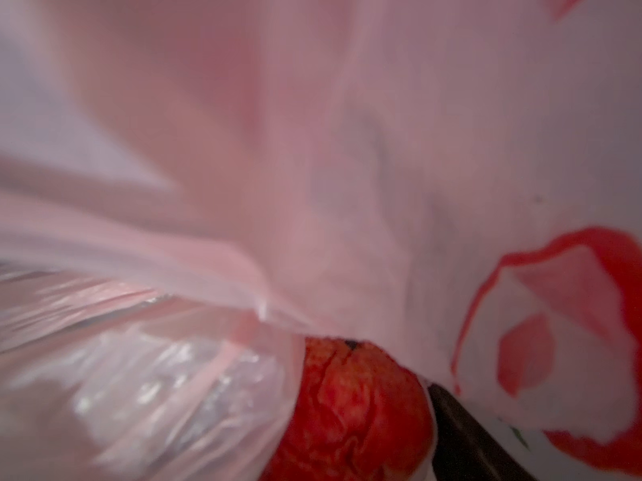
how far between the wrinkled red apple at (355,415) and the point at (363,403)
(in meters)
approx 0.004 m
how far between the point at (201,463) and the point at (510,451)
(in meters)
approx 0.155 m
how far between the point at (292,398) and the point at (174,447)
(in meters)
approx 0.056 m
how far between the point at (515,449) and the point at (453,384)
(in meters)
approx 0.041 m
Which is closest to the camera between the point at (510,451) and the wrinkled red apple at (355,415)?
Going with the wrinkled red apple at (355,415).
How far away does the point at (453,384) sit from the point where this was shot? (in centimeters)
14.6 cm, roughly.
